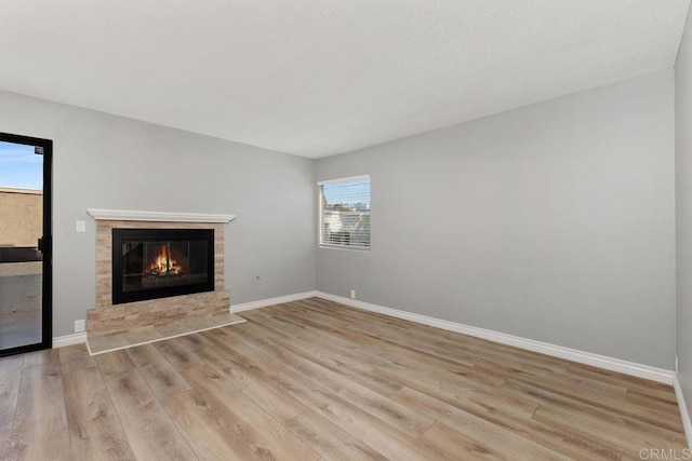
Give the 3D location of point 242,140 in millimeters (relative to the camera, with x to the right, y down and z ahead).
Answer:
(-1560, -1355, 4723)

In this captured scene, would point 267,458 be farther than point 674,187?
No

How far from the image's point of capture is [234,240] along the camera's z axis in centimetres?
477

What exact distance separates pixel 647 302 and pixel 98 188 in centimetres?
558

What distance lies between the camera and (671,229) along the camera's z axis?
8.30ft

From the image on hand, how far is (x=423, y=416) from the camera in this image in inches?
83.4

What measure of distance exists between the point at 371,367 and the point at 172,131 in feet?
12.5

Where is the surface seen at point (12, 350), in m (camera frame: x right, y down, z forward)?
(-3.32, 1.19, 3.11)

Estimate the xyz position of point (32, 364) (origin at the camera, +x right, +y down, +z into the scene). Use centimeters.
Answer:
(-290, 124, 289)

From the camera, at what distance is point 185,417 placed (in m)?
2.10

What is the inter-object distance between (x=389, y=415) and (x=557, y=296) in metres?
2.13

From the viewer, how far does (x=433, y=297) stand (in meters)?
4.11

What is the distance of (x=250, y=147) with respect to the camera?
4945 millimetres

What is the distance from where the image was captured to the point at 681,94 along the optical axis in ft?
7.23

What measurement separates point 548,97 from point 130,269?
16.7 ft

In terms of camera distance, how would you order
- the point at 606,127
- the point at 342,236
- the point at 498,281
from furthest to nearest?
the point at 342,236
the point at 498,281
the point at 606,127

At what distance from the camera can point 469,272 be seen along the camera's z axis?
3.76 meters

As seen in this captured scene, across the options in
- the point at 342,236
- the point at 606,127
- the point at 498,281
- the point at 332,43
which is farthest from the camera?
the point at 342,236

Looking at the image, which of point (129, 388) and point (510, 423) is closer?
point (510, 423)

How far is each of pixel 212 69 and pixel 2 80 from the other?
200 centimetres

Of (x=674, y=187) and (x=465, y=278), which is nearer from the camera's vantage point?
(x=674, y=187)

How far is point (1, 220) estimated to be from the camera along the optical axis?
10.2ft

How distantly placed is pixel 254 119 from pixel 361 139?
5.11ft
